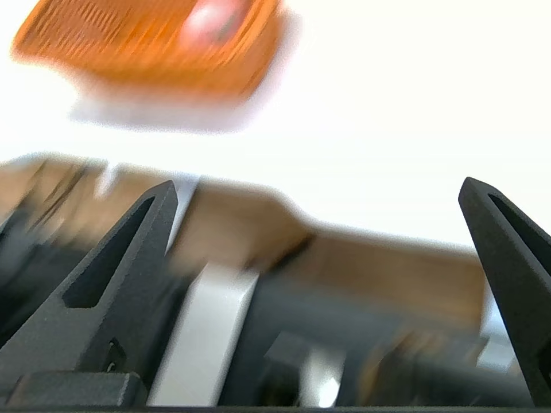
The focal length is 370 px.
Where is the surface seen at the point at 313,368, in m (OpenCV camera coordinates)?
(0.024, 0.104, 0.236)

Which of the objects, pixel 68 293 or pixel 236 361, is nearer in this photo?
pixel 68 293

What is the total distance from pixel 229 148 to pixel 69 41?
0.908ft

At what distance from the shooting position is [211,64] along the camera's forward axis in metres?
0.315

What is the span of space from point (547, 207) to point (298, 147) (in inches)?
7.48

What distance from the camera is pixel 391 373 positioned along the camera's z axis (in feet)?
0.728

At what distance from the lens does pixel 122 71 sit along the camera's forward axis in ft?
1.195

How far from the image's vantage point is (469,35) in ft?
1.099

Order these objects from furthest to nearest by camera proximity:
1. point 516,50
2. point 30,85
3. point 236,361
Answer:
point 30,85 → point 516,50 → point 236,361

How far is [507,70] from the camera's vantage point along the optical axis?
1.002 feet

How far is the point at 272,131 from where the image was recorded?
1.133 ft

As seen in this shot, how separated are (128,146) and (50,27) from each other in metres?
0.198

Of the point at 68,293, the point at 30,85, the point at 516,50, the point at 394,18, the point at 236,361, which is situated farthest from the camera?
the point at 30,85

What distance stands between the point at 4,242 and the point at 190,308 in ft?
0.733

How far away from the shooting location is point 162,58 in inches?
12.83

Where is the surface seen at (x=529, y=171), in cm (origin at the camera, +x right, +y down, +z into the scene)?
(18.1, -2.5, 26.0)

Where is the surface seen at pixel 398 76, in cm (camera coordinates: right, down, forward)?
(11.2, -11.9, 33.6)

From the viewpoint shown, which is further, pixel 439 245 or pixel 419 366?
pixel 439 245

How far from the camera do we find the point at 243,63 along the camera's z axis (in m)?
0.332

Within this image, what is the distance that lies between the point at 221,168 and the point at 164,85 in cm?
10.9

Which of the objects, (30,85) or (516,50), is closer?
(516,50)

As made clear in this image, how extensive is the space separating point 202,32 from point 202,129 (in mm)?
102

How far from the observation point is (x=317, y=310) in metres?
0.254
